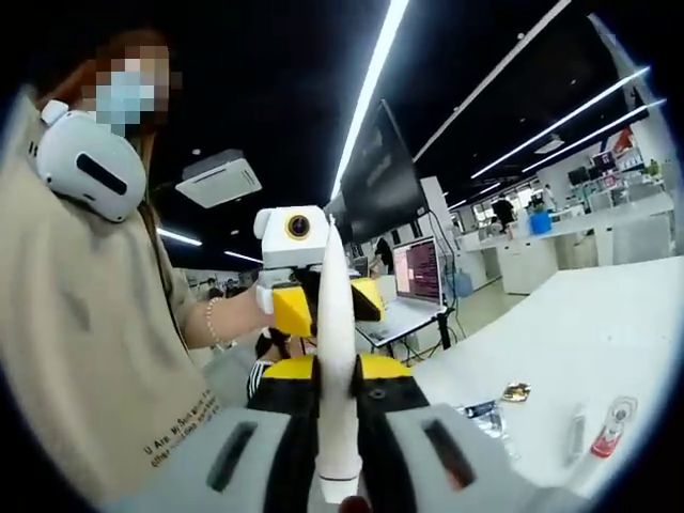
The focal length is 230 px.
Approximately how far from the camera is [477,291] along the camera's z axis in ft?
10.670

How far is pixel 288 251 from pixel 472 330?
243.8cm

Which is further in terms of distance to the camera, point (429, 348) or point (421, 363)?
point (429, 348)

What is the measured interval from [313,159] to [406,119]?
1464 millimetres

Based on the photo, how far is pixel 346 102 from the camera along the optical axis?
6.568 ft

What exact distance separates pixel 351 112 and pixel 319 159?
1014mm

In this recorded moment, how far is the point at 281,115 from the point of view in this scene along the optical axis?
199.9 centimetres

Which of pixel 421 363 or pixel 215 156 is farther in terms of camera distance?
pixel 215 156

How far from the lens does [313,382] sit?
89 mm

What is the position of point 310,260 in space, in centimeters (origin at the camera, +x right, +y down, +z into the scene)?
(-3.0, 0.4, 22.8)

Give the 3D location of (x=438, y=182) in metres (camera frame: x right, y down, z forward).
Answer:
(2.458, -1.836, 5.000)

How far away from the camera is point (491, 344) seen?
0.526 m

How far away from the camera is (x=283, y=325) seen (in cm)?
13.6

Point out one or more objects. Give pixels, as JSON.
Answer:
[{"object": "white counter", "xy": [577, 330]}, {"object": "clear packet", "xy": [480, 415]}, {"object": "white headset", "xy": [87, 159]}, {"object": "slim white tube", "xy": [577, 433]}, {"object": "small gold wrapper", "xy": [516, 392]}, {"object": "beige shirt", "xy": [87, 353]}]

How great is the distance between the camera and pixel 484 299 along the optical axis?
8.931 feet

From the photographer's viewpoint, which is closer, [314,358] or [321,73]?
[314,358]

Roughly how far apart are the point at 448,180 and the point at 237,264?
616.4 cm

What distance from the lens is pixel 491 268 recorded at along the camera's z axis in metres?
3.325
